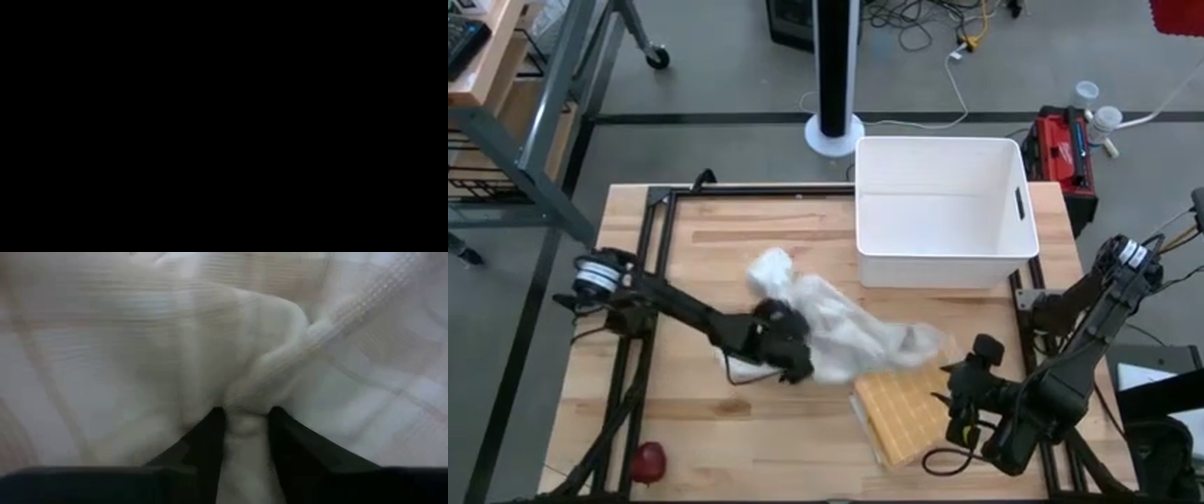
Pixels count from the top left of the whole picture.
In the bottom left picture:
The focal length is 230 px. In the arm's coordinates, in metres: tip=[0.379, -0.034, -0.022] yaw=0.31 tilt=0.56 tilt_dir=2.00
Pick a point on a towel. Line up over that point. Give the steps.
Towel: at (175, 344)
Spot straight below the gripper: (246, 419)
Error right in the image ≈ -0.031 m
Error up in the image ≈ 0.033 m
Image right, in the arm's axes = (cos(yaw), sin(yaw)) = (cos(0.31), sin(0.31)) = (0.952, 0.305)
Image up, in the arm's axes = (-sin(yaw), cos(yaw)) = (-0.305, 0.952)
Move = error right × image right + error up × image up = -0.031 × (0.952, 0.305) + 0.033 × (-0.305, 0.952) = (-0.040, 0.022) m
New position = tip + move = (0.379, -0.034) + (-0.040, 0.022) = (0.339, -0.012) m
Length of the move = √((-0.040)² + 0.022²) = 0.046 m
Lined up to begin with (within 0.02 m)? 0.046 ≥ 0.02, so no
